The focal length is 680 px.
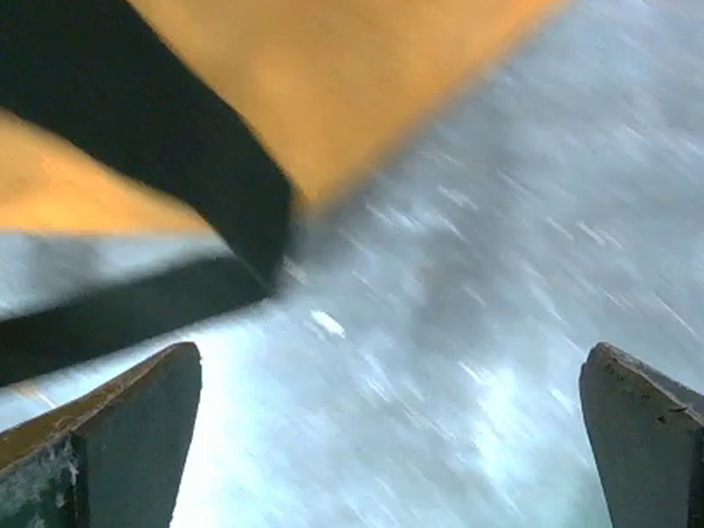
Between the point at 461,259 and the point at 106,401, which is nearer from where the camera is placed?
the point at 106,401

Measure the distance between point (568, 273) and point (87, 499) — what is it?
8.90 inches

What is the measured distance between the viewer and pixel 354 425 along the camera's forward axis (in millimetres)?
290

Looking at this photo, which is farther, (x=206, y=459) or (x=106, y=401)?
(x=206, y=459)

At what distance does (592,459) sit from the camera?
11.08 inches

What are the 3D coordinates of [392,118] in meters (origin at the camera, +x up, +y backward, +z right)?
(0.051, -0.237, 0.014)

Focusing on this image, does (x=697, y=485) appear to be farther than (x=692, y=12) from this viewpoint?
No

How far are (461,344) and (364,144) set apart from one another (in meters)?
0.10

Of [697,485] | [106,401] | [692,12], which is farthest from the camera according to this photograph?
[692,12]

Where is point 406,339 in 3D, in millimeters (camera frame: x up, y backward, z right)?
(-32, -287, 24)

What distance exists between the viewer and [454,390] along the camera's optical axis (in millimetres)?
286

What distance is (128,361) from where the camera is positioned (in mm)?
297

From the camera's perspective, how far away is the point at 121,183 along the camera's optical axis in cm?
18.8

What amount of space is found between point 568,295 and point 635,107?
8.4 centimetres

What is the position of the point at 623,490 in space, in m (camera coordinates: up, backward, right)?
(-0.042, -0.120, 0.050)

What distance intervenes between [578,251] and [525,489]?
0.10 meters

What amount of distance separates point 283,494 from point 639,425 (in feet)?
0.69

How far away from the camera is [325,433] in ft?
0.96

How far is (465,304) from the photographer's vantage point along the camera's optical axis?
0.28 meters

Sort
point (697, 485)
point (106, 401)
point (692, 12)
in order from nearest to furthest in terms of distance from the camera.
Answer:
point (697, 485)
point (106, 401)
point (692, 12)

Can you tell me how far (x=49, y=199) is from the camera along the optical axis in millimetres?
193

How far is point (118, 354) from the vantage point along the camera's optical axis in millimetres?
293

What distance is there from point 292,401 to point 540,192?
0.454 ft
